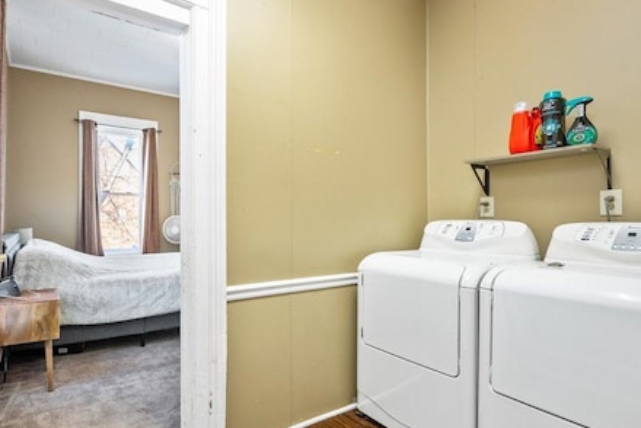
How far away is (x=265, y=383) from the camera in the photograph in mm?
1831

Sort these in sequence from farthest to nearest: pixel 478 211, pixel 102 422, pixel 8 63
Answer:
pixel 8 63 > pixel 478 211 > pixel 102 422

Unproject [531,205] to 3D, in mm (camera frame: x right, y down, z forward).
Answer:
(1091, -41, 2205)

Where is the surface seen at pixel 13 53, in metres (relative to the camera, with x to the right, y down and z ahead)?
(-3.14, -1.64, 3.56)

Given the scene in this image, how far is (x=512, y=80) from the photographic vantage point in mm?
2250

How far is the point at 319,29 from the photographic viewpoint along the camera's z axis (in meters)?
2.07

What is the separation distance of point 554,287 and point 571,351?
0.21 metres

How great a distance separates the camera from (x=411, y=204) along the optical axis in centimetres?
254

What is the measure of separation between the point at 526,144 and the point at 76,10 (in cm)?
331

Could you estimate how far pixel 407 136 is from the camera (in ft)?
8.26

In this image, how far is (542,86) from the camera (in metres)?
2.13

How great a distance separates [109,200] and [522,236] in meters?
4.56

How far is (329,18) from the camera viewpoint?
2119 millimetres

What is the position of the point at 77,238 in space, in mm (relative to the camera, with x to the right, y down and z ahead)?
(-2929, 290, 4274)

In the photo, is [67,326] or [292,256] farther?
[67,326]

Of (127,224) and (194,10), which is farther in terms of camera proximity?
(127,224)

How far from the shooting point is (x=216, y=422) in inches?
64.5

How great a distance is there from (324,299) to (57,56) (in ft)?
12.5

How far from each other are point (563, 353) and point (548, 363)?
0.06 m

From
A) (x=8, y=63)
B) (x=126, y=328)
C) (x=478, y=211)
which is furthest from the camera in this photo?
(x=8, y=63)

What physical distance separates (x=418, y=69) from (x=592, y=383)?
195 cm

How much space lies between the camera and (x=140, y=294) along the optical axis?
3015 millimetres

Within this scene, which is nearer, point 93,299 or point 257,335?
point 257,335
